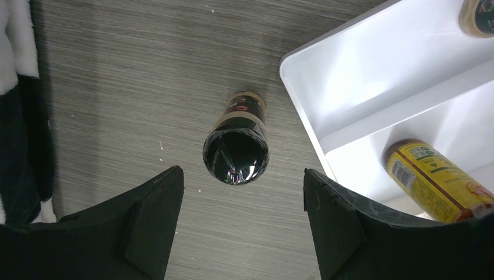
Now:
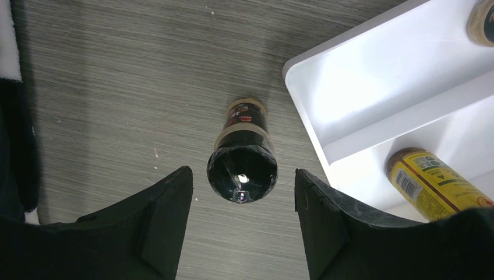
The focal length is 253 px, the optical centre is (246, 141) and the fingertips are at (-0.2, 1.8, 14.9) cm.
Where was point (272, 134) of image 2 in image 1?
[271, 126]
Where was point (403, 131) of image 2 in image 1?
[400, 119]
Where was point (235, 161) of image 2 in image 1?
[228, 143]
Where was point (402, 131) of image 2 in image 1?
[399, 119]
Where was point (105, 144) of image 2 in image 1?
[114, 137]
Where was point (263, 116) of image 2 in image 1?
[260, 108]
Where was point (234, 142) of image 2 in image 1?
[227, 126]
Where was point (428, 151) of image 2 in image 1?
[425, 142]
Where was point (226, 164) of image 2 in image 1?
[220, 147]
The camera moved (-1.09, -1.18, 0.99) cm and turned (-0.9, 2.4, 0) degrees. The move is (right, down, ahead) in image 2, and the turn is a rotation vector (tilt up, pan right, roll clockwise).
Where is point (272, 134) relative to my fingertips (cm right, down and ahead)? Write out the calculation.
Match in image 1: (271, 126)
Lens distortion: small
Without the rotation = (271, 126) rotated by (0.9, -2.4, 0) degrees = (260, 122)
Parallax in x = 260 - 272 = -12 px
Pixels from centre = 260 - 246 = 14 px
Depth = (focal length × move right - pixels from centre × move ahead) / parallax = (253 × (-1.09) - 14 × 0.99) / (-12) = (-275.77 - 13.86) / (-12) = -289.63 / (-12) = 24.1 cm
Right of the camera = (x - centre x) × depth / focal length = (272 - 246) × 24.1 / 253 = 2.5 cm
Down from the camera = (y - centre y) × depth / focal length = (134 - 141) × 24.1 / 253 = -0.7 cm
From the fingertips = (right, down, depth) - fingertips = (2.5, -0.7, 24.1) - (-0.2, 1.8, 14.9) = (2.7, -2.5, 9.2) cm
Is that point where the fingertips would close? no
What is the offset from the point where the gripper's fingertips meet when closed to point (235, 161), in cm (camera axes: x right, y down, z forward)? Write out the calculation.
Match in image 1: (228, 143)
Lens distortion: small
Without the rotation = (228, 143) rotated by (0.9, -2.4, 0) degrees = (217, 139)
Parallax in y = 139 - 161 = -22 px
Pixels from centre = 139 - 141 = -2 px
Depth = (focal length × move down - pixels from centre × move ahead) / parallax = (253 × (-1.18) - (-2) × 0.99) / (-22) = (-298.54 - (-1.98)) / (-22) = -296.56 / (-22) = 13.5 cm
Right of the camera = (x - centre x) × depth / focal length = (235 - 246) × 13.5 / 253 = -0.6 cm
Down from the camera = (y - centre y) × depth / focal length = (161 - 141) × 13.5 / 253 = 1.1 cm
From the fingertips = (right, down, depth) - fingertips = (-0.6, 1.1, 13.5) - (-0.2, 1.8, 14.9) = (-0.4, -0.7, -1.4) cm
Is that point where the fingertips would close? maybe
